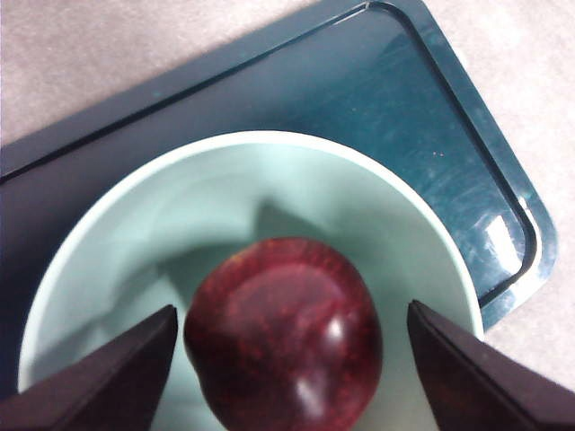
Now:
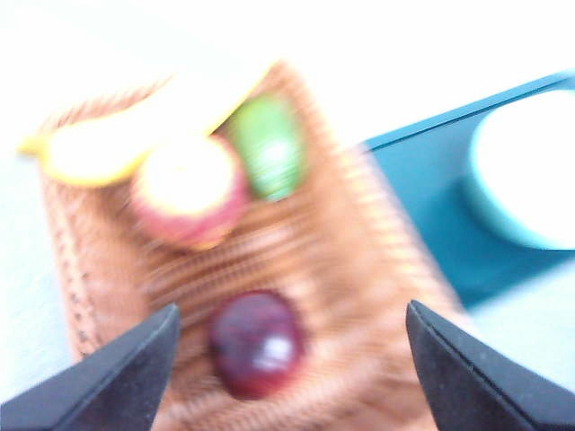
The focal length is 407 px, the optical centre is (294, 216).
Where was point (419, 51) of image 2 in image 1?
out of view
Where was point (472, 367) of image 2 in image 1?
on the gripper
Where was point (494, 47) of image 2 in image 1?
out of view
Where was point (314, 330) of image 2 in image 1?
out of view
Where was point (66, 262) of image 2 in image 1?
out of view
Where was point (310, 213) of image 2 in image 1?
out of view
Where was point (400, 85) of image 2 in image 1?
out of view
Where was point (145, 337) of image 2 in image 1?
on the gripper
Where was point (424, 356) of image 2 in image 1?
on the gripper
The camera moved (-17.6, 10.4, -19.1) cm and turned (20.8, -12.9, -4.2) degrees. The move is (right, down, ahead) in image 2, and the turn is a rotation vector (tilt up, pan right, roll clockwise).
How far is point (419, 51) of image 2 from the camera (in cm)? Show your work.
In image 1: out of view, so can't triangulate
Estimated depth ≈ 41.4 cm
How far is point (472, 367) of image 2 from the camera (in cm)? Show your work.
In image 1: it moves with the camera, so can't triangulate
Estimated depth ≈ 8.4 cm
